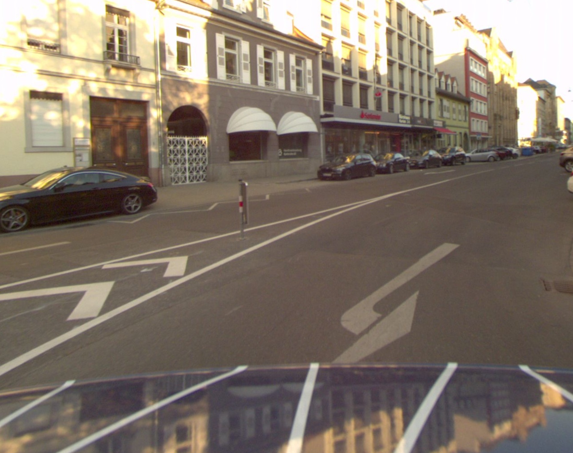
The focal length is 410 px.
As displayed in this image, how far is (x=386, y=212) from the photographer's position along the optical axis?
1062 cm

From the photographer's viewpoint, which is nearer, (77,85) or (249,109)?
(77,85)

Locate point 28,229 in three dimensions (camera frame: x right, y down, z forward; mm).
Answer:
(-5960, -18, 10138)

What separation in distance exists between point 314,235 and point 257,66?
638 inches

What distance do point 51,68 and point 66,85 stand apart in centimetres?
69

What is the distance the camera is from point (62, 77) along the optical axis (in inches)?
559

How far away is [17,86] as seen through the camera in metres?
13.3

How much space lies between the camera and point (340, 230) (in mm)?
8494

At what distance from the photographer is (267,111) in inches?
886

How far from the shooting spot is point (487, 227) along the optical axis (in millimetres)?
8425

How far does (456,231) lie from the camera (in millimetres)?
8039

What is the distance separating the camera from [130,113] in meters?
18.2

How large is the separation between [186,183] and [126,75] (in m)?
6.38

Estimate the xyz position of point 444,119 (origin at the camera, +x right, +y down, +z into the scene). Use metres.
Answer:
(19.26, -12.85, 46.68)

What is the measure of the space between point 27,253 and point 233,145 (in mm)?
17875

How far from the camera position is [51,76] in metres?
14.0

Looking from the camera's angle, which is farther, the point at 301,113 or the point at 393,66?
the point at 393,66

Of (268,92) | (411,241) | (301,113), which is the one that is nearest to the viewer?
(411,241)

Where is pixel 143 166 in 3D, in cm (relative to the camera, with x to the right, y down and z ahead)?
(-590, -259, 1741)

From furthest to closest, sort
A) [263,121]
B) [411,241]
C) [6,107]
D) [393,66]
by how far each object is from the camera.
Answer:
[393,66]
[263,121]
[6,107]
[411,241]

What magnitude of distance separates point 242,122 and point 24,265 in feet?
47.1

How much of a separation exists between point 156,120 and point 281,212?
8.83 metres

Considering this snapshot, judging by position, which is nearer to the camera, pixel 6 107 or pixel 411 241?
pixel 411 241
